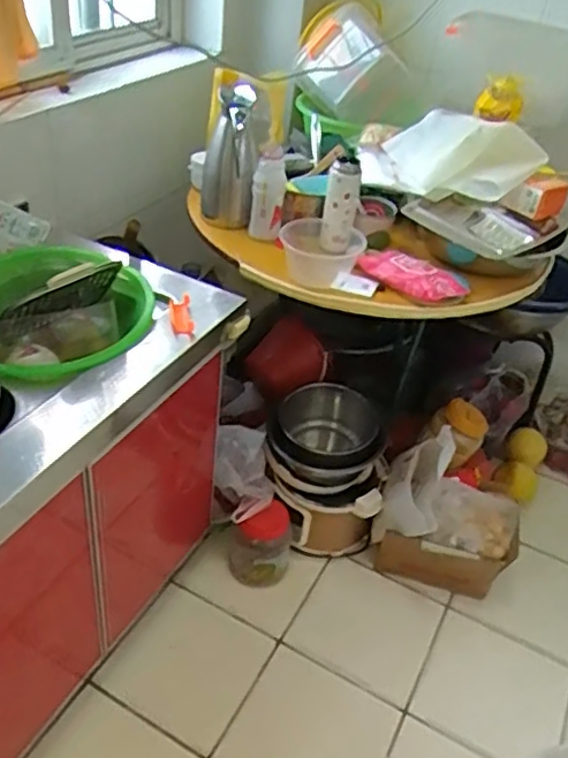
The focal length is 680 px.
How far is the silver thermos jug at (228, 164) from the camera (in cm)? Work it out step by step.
Endpoints: (241, 82), (222, 226)
Physical span ~ 29.8 cm
Span in pixels = sqrt((241 - 222)**2 + (226 - 82)**2) = 145 px
Depth = focal length * physical span / span in pixels = 680 * 29.8 / 145 = 139.8 cm
